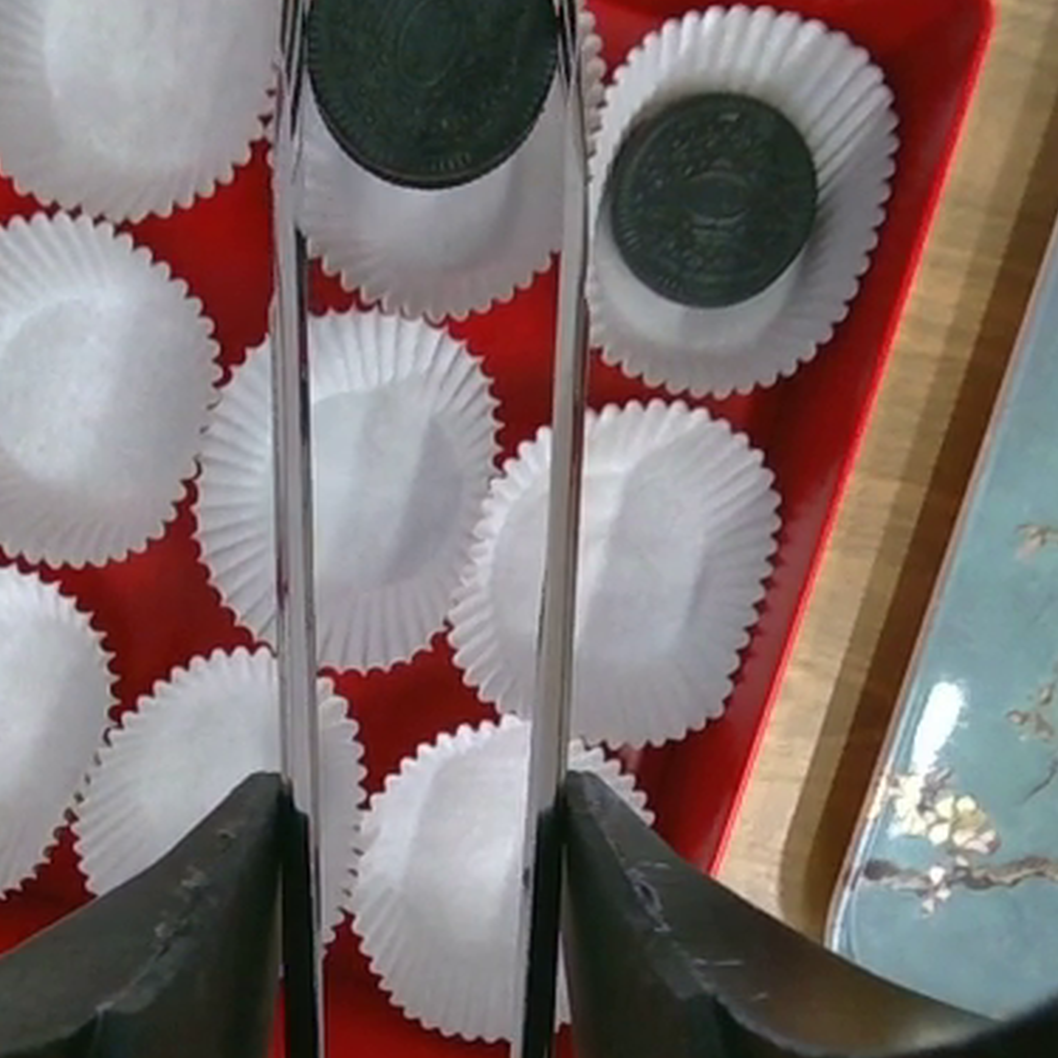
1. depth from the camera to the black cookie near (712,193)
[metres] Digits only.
0.246
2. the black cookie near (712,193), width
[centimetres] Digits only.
4.7
